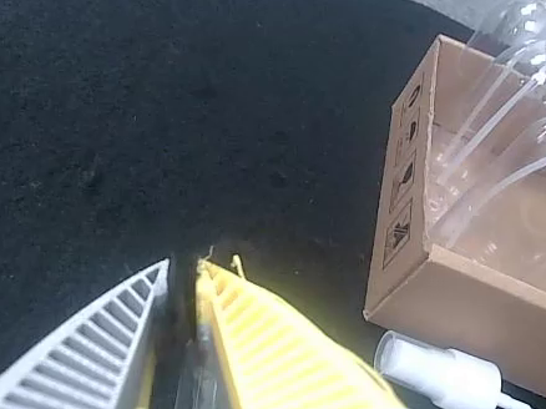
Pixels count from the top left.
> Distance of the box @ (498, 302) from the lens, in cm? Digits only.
21.4
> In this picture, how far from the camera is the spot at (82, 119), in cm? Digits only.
26.5
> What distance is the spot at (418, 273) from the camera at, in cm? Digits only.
21.4
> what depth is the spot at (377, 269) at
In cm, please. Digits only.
25.3
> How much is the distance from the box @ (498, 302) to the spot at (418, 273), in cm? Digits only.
3.0
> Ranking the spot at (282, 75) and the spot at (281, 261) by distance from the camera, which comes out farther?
spot at (282, 75)
